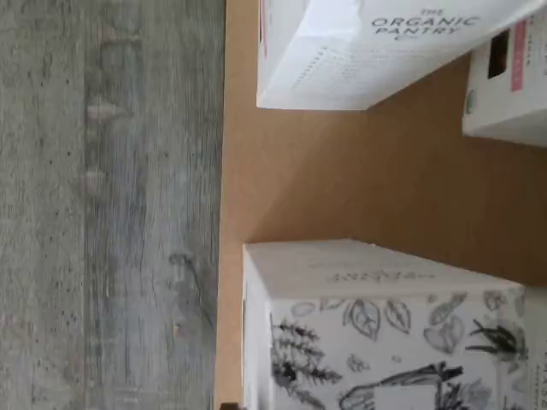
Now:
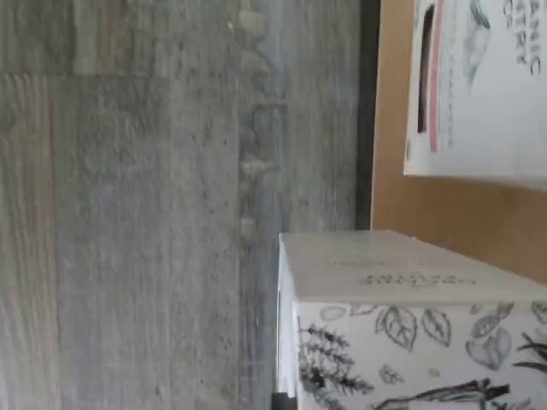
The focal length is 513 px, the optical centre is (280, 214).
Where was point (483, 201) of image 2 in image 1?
[345, 139]
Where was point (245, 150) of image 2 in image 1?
[92, 92]
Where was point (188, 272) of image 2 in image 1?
[21, 233]
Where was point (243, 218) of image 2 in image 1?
[89, 170]
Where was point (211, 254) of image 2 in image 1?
[50, 211]
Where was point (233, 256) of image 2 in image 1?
[78, 215]
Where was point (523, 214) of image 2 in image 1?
[389, 155]
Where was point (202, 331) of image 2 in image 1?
[39, 304]
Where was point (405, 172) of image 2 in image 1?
[258, 104]
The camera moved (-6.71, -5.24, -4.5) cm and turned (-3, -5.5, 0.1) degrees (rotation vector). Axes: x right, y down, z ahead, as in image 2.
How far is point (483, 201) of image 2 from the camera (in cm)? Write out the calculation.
Same point in image 1: (345, 139)
Lens distortion: small
Corrected for the turn = (345, 139) rotated by (3, 5.5, -0.1) degrees = (397, 110)
Parallax in y = 110 - 201 = -91 px
Pixels from centre = 110 - 214 = -104 px
Depth = (focal length * move down - pixels from centre * move ahead) / parallax = (513 * (-5.24) - (-104) * (-4.5)) / (-91) = (-2688.12 - 468) / (-91) = -3156.12 / (-91) = 34.7 cm
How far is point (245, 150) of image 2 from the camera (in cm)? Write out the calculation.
Same point in image 1: (92, 92)
Lens distortion: small
Corrected for the turn = (92, 92) rotated by (3, 5.5, -0.1) degrees = (144, 68)
Parallax in x = 144 - 245 = -101 px
Pixels from centre = 144 - 280 = -136 px
Depth = (focal length * move right - pixels from centre * move ahead) / parallax = (513 * (-6.71) - (-136) * (-4.5)) / (-101) = (-3442.23 - 612) / (-101) = -4054.23 / (-101) = 40.1 cm
